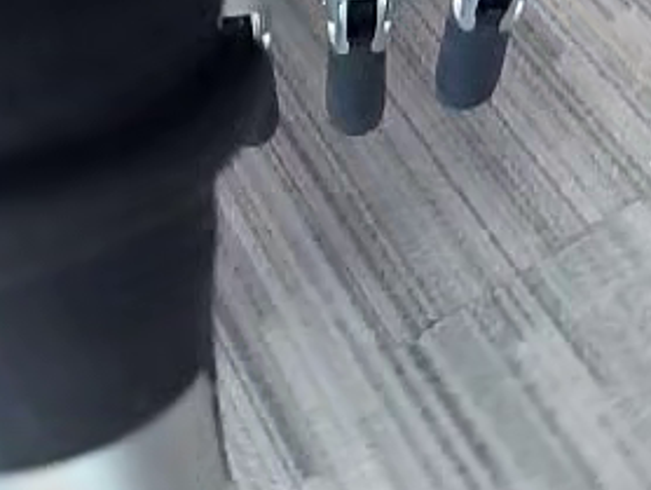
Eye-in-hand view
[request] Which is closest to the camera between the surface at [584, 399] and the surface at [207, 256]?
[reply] surface at [207, 256]
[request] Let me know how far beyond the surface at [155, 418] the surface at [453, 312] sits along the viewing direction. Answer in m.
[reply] 0.521
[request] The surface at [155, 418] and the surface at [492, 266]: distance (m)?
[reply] 0.537
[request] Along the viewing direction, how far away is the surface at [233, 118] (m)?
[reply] 0.061
